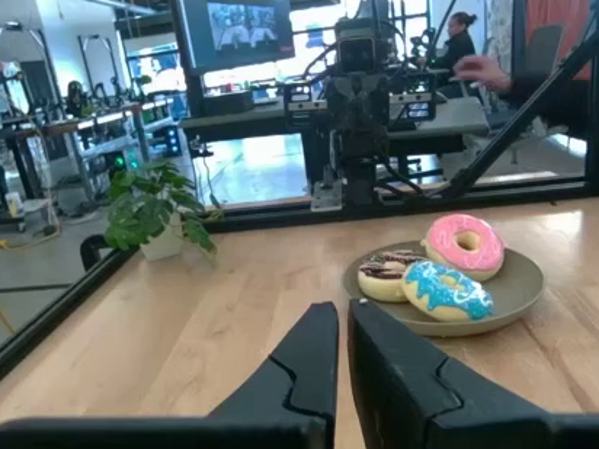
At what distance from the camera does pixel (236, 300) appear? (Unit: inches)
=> 20.3
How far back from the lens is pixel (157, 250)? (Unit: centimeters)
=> 64.2
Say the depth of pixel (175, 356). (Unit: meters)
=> 0.424
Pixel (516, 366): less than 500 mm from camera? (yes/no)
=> yes
